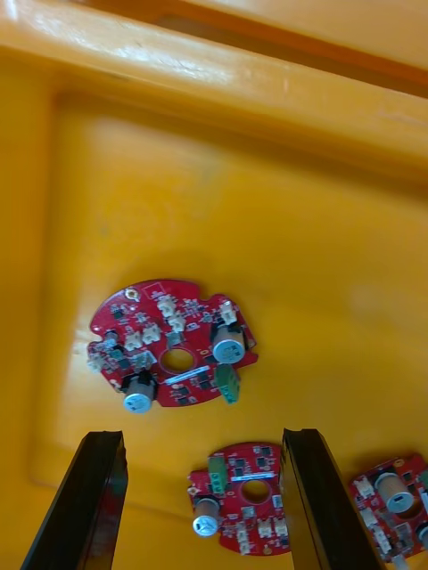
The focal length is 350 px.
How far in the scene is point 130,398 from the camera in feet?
0.631

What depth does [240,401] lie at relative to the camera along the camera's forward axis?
0.216 meters

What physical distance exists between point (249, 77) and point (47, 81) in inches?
3.92

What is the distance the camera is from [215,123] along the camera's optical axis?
0.161 m

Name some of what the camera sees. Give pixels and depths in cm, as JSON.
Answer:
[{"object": "circuit board", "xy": [172, 343], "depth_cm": 19.1}]

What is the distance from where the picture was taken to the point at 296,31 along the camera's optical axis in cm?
14.8

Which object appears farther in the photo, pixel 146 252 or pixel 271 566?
pixel 271 566

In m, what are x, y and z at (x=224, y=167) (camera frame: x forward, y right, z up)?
(0.168, 0.009, 0.052)

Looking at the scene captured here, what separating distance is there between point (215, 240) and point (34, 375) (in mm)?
146

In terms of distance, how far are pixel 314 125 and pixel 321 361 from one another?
0.140 m

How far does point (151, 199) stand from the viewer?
0.176m

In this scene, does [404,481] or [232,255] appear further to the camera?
[404,481]

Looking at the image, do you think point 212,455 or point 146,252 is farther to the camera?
point 212,455

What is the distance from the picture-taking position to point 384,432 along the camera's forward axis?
21.6 centimetres

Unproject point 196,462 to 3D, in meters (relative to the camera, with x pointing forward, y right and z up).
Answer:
(0.237, -0.006, -0.127)

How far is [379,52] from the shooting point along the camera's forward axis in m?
0.148

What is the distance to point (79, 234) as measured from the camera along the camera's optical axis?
0.186 m

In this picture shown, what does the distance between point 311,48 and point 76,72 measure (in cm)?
10.2
